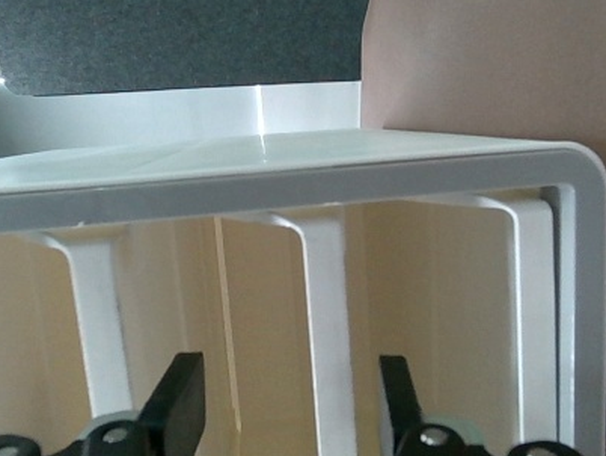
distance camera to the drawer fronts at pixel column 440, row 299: 29 cm.
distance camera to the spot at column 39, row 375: 27 cm.
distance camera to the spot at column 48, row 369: 27 cm.
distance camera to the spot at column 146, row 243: 21 cm.
